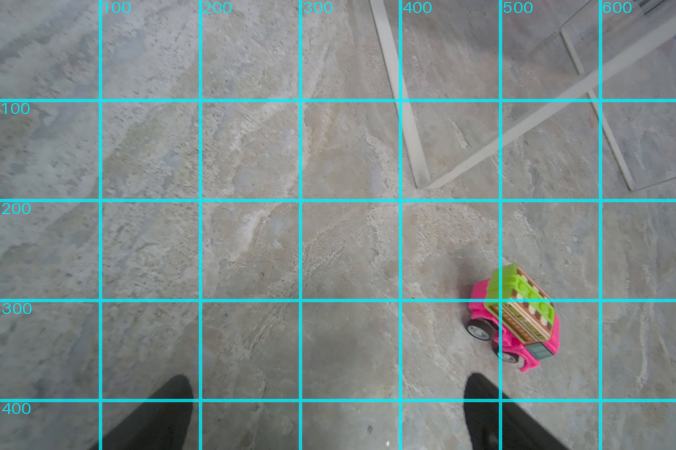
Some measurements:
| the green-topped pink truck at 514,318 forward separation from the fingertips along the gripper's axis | 4.3 centimeters |
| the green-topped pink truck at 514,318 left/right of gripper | Right |
